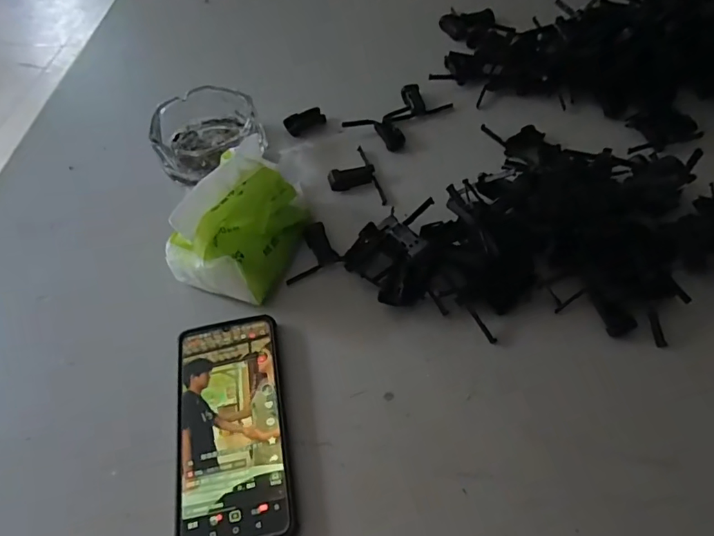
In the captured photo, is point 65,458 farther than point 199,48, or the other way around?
point 199,48

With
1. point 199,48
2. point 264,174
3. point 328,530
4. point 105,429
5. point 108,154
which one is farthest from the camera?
point 199,48

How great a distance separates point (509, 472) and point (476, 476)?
24 mm

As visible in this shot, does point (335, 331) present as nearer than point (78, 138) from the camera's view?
Yes

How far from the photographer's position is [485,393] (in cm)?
37.8

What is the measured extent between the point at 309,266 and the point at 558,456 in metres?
0.255

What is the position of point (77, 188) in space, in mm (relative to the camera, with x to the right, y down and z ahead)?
(-305, -86, 535)

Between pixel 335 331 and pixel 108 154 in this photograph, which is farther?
pixel 108 154

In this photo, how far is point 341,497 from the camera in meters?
0.343

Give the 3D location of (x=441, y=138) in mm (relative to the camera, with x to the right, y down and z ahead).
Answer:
(95, -145, 547)

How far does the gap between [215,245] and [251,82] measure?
307 mm

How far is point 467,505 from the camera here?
336 mm

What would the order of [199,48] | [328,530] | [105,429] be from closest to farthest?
[328,530]
[105,429]
[199,48]

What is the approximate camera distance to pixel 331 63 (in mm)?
618

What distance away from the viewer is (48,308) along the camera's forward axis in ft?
1.447

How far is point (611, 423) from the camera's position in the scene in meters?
0.365

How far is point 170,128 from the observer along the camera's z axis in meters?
0.552

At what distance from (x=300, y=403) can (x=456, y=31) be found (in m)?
0.544

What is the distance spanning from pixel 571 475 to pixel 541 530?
0.148ft

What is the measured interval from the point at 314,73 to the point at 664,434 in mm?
522

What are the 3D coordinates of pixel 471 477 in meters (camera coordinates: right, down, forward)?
(0.081, 0.148, 0.347)

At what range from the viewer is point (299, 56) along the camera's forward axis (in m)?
0.626

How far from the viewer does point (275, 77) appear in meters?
0.611
